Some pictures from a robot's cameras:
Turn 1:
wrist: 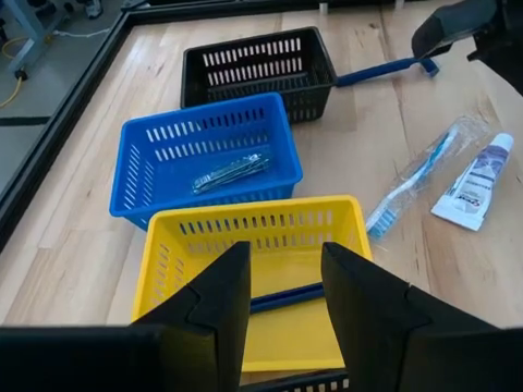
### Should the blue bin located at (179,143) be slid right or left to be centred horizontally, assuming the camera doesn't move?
Right

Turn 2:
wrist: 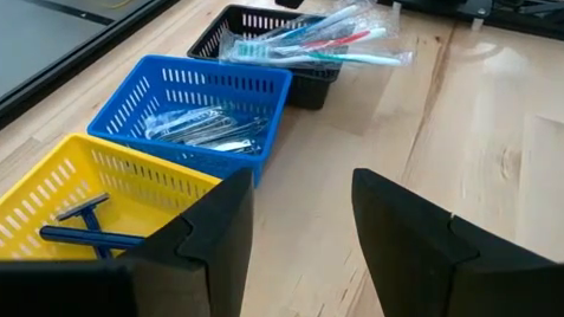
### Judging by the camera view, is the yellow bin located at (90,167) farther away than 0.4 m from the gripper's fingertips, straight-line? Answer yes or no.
No

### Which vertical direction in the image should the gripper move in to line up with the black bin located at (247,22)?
Up

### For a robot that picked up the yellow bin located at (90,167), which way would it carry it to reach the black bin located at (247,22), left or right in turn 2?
Right

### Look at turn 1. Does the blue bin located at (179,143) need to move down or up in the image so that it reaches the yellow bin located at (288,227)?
Down

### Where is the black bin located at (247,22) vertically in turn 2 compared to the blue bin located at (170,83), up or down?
Up

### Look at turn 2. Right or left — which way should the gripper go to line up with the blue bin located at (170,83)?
Left

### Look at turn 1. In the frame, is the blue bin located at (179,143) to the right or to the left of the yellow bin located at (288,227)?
Left

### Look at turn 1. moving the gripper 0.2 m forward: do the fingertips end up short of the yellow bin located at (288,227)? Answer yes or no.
No

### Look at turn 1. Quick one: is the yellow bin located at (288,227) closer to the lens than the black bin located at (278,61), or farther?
Closer

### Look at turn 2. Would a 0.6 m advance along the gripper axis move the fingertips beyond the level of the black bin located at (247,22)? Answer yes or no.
Yes

